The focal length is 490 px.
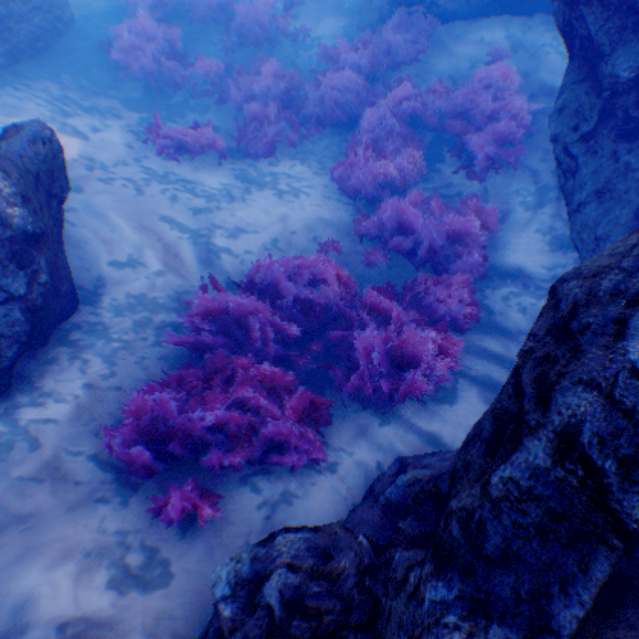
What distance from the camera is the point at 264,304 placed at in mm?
5679

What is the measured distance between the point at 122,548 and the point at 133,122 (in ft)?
27.2

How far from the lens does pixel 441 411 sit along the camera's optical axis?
5.14 meters

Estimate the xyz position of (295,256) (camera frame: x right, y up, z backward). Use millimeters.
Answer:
(-275, 800, -6561)

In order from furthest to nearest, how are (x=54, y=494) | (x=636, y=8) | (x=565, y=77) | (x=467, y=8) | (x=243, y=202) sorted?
(x=467, y=8)
(x=243, y=202)
(x=565, y=77)
(x=636, y=8)
(x=54, y=494)

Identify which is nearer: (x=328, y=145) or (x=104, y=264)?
(x=104, y=264)

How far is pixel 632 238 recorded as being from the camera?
2578 mm

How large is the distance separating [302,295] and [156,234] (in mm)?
2408

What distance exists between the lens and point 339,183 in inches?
320

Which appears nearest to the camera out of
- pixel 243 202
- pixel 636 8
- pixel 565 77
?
pixel 636 8

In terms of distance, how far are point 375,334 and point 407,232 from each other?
2.58 meters

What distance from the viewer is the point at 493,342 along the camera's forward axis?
6028mm

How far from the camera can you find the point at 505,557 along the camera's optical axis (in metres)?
2.10

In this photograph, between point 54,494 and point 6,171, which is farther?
point 6,171

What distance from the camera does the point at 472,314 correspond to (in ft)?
20.7

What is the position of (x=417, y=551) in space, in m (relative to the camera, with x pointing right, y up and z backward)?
(0.51, -1.21, -2.41)

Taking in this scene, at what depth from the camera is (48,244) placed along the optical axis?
198 inches

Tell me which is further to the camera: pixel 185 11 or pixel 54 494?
pixel 185 11

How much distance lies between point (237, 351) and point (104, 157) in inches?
190

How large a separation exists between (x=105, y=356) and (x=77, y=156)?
418 cm

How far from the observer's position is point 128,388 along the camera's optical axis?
5224 mm

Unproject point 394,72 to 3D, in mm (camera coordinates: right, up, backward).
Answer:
(1550, 4872, -9937)

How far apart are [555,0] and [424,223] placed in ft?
9.59
